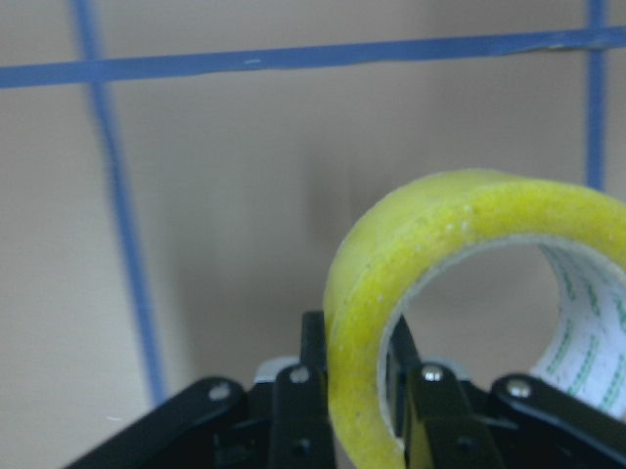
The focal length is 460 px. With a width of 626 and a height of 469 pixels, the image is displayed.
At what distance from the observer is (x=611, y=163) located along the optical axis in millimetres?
218

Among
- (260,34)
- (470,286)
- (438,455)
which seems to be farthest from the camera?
(470,286)

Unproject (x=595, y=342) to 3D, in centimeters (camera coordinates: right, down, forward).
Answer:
(10.4, 4.2, 17.3)

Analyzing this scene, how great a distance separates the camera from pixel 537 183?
0.123 meters

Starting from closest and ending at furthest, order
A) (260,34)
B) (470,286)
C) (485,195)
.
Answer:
(485,195) → (260,34) → (470,286)

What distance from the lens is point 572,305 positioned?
0.181 metres

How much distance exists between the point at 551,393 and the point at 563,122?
0.503ft

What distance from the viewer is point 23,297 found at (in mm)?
226

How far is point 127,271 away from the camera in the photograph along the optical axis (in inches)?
8.79

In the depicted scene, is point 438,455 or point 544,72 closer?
point 438,455

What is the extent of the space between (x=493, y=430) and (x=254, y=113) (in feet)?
0.533

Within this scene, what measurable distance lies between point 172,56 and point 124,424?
0.613 feet

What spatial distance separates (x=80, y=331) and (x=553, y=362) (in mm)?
219

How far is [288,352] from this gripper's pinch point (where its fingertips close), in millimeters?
81

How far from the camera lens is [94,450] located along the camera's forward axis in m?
0.088

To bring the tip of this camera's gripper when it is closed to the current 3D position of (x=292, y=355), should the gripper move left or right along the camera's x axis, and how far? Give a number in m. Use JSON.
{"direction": "left", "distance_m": 0.026}

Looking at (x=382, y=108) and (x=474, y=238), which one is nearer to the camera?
(x=474, y=238)

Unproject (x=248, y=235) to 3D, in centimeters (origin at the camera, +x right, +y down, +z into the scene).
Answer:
(-3.5, 0.2, 22.1)

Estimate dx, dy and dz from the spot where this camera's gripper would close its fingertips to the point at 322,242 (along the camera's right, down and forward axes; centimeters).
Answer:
(-1.1, -3.4, 6.2)

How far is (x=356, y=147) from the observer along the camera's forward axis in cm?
21.3

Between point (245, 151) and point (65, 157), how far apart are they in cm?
8.5

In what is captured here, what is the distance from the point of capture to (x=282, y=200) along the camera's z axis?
21.8cm

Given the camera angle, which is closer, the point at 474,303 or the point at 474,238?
the point at 474,238

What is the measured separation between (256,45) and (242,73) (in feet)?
0.046

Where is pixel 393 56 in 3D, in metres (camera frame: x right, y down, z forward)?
(0.033, -0.080, 0.206)

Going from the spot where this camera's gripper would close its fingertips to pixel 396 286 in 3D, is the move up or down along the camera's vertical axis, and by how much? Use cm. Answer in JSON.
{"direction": "up", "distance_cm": 2.4}

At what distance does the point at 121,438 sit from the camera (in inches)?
3.59
